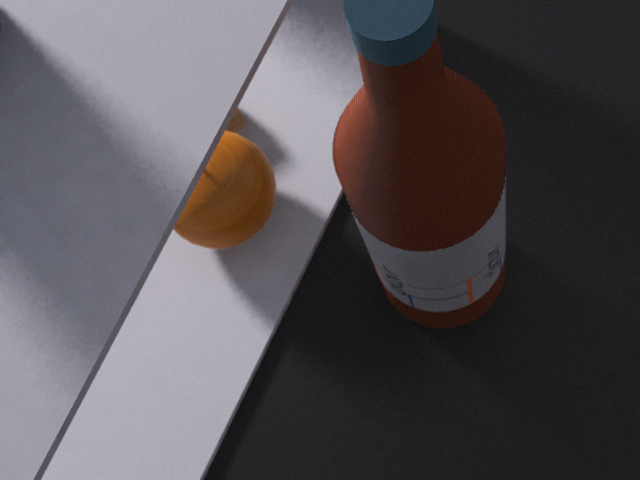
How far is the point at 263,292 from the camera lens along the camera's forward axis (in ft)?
2.00

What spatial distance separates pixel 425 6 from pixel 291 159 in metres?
0.32

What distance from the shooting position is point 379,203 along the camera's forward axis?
1.354 feet

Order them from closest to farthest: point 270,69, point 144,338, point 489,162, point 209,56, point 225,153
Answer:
point 489,162
point 209,56
point 225,153
point 144,338
point 270,69

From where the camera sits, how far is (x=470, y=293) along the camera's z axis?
20.91 inches

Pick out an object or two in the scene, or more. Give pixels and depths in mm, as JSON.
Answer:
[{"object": "bottle", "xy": [422, 167], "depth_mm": 391}]

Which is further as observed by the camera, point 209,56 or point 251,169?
point 251,169

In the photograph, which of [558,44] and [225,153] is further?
[558,44]

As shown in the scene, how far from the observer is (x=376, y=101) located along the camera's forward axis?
1.195 ft

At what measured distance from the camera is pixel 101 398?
60.7 centimetres

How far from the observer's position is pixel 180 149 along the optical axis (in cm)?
42.7

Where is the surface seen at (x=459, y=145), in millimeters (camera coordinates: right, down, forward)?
(56, -38, 391)

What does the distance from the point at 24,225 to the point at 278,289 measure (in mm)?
212

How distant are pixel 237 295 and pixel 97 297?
20.6cm

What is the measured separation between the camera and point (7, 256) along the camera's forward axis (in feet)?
1.39

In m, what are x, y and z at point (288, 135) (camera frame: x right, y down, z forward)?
(-0.021, -0.069, 0.642)

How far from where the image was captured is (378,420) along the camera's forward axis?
0.58m

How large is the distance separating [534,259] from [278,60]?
219 millimetres
